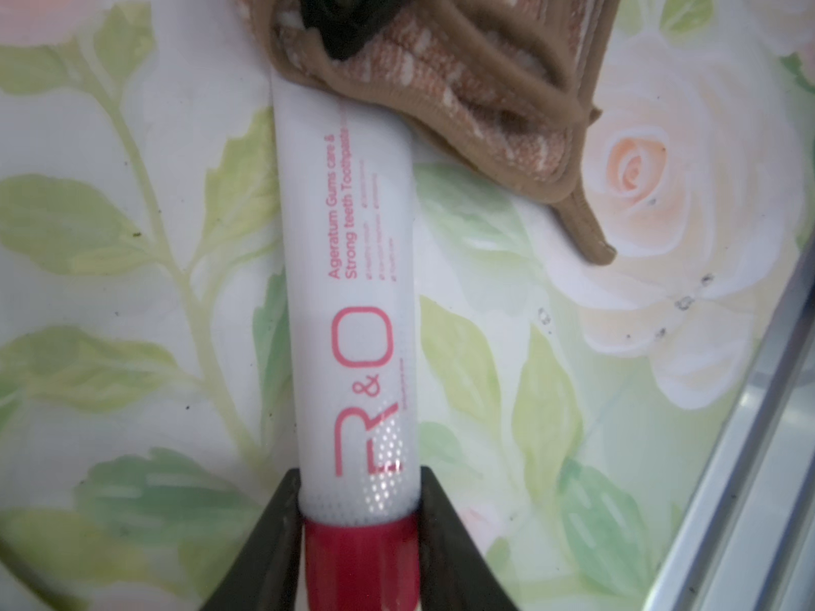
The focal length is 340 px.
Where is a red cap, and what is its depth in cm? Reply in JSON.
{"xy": [360, 563], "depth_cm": 7.5}
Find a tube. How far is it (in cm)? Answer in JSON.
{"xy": [343, 141], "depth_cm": 9.3}
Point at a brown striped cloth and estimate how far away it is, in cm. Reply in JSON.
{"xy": [486, 71], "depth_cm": 9.3}
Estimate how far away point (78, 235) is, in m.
0.098
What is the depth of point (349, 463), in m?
0.078
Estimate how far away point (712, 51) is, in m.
0.145
